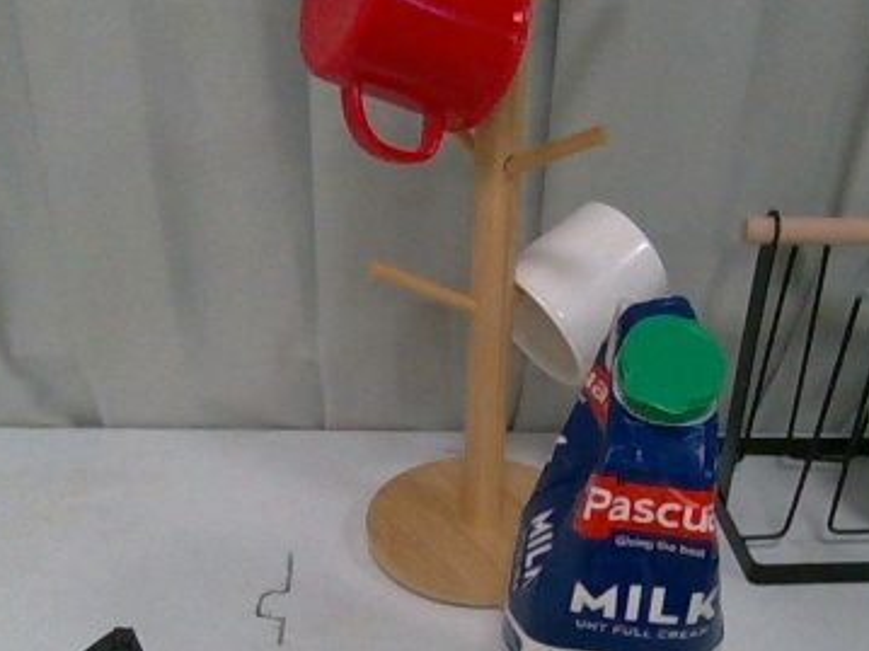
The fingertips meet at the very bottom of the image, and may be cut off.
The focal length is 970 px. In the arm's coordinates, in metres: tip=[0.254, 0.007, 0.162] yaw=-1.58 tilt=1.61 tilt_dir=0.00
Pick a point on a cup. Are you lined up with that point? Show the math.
Cup: at (417, 13)
Going straight down, the gripper lands: below the image
Gap right in the image ≈ -0.018 m
Gap up in the image ≈ 0.311 m
Image right, in the arm's axes = (cos(yaw), sin(yaw)) = (cos(-1.58), sin(-1.58)) = (-0.009, -1.000)
Image up, in the arm's axes = (-sin(yaw), cos(yaw)) = (1.000, -0.009)
Move = gap right * image right + gap up * image up = -0.018 * (-0.009, -1.000) + 0.311 * (1.000, -0.009) = (0.311, 0.015) m
Goal = tip + move = (0.254, 0.007) + (0.311, 0.015) = (0.565, 0.022) m
Distance to move = sqrt(0.311^2 + 0.015^2) = 0.311 m
Lined up (within 0.02 m)? 0.311 >= 0.02, so no
